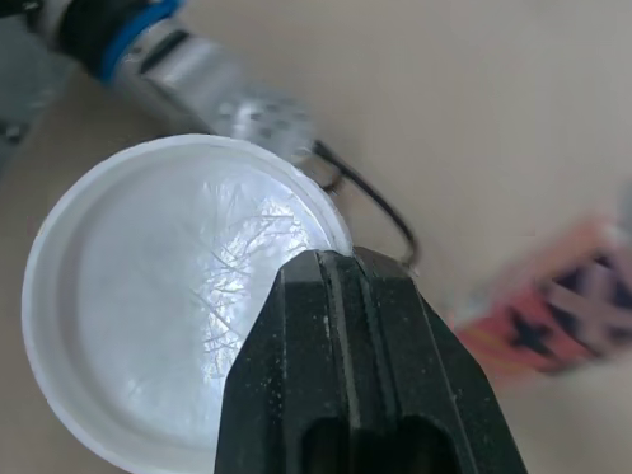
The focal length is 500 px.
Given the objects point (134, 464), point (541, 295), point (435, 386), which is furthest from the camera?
point (541, 295)

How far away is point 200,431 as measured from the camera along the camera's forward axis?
100 mm

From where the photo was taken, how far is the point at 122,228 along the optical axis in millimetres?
105

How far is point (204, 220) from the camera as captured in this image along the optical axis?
108mm

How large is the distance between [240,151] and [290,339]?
0.179ft

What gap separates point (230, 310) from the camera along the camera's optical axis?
0.349 ft

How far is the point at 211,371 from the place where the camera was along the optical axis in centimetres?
10.4

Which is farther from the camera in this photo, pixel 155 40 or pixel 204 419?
pixel 155 40

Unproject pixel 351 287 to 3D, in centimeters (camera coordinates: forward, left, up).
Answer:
(7.5, -0.5, -0.7)

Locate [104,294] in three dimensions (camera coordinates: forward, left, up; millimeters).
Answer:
(104, 45, -12)

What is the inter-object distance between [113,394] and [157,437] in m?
0.012

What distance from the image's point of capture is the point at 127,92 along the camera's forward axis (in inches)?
10.71

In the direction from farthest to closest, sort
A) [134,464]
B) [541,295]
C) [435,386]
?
[541,295], [134,464], [435,386]

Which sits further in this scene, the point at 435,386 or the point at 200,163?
the point at 200,163

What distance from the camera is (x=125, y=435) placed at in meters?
0.096

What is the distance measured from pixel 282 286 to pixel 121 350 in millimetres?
49

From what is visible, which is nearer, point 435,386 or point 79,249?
point 435,386

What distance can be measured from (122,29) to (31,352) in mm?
214

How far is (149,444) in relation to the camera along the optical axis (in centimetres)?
9.6

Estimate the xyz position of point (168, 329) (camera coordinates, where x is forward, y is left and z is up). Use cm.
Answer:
(10.6, 3.2, -2.0)

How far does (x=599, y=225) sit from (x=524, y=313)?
59 millimetres

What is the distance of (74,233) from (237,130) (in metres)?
0.170

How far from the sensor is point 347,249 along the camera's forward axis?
0.099 meters
